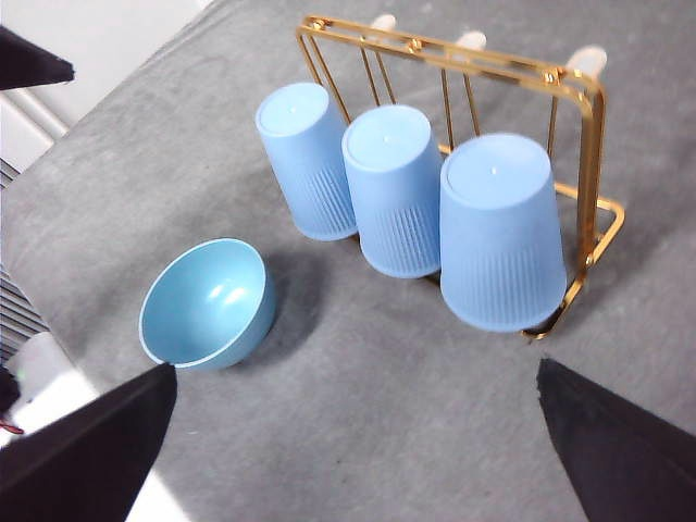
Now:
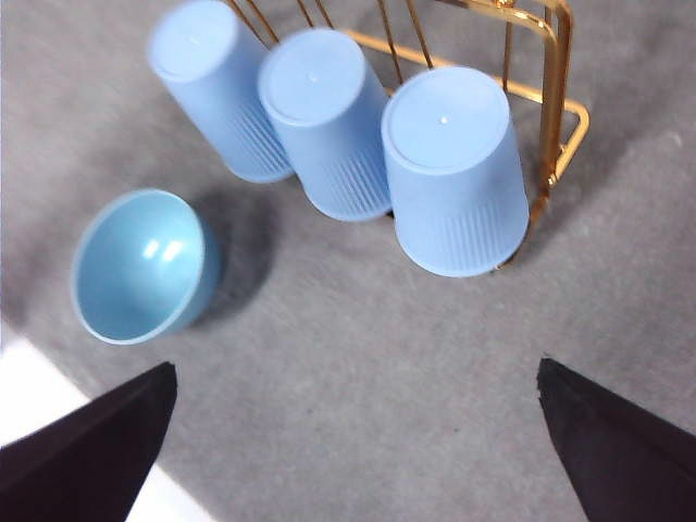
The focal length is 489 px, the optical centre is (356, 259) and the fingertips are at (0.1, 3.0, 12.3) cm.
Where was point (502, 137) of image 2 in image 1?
[544, 184]
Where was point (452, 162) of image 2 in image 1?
[499, 200]
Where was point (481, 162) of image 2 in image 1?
[524, 202]
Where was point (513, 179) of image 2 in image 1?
[551, 230]
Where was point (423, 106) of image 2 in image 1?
[477, 159]
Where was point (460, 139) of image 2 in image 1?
[506, 183]
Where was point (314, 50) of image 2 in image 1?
[390, 118]
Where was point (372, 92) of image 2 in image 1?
[434, 154]
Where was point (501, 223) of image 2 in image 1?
[540, 275]
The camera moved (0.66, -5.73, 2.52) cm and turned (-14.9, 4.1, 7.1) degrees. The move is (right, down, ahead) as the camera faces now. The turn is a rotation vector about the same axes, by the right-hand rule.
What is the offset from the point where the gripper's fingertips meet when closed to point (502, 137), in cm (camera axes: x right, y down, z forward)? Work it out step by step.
In image 1: (544, 184)
Lens distortion: small
With the camera's turn undone = (544, 184) rotated by (14.9, -4.1, -7.1) degrees = (499, 26)
Disparity in y = 26 - 137 = -111 px
Pixels from centre = 26 - 259 = -233 px
Depth = (focal length × move down - pixels from centre × move ahead) / disparity = (489 × (-5.73) - (-233) × 2.52) / (-111) = (-2801.97 - (-587.16)) / (-111) = -2214.81 / (-111) = 20.0 cm
Right of the camera = (x - centre x) × depth / focal length = (502 - 356) × 20.0 / 489 = 6.0 cm
Down from the camera = (y - centre y) × depth / focal length = (137 - 259) × 20.0 / 489 = -5.0 cm
Offset = (right, down, depth) - fingertips = (6.0, -5.0, 20.0) - (0.1, 3.0, 12.3) = (5.9, -8.0, 7.7) cm
Is that point where the fingertips would close? no
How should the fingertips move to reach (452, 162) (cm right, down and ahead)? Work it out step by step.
In image 1: (499, 200)
Lens distortion: small
With the camera's turn undone = (499, 200) rotated by (14.9, -4.1, -7.1) degrees = (454, 50)
Disparity in y = 50 - 162 = -112 px
Pixels from centre = 50 - 259 = -209 px
Depth = (focal length × move down - pixels from centre × move ahead) / disparity = (489 × (-5.73) - (-209) × 2.52) / (-112) = (-2801.97 - (-526.68)) / (-112) = -2275.29 / (-112) = 20.3 cm
Right of the camera = (x - centre x) × depth / focal length = (452 - 356) × 20.3 / 489 = 4.0 cm
Down from the camera = (y - centre y) × depth / focal length = (162 - 259) × 20.3 / 489 = -4.0 cm
Offset = (right, down, depth) - fingertips = (4.0, -4.0, 20.3) - (0.1, 3.0, 12.3) = (3.9, -7.0, 8.0) cm
Is that point where the fingertips would close? no
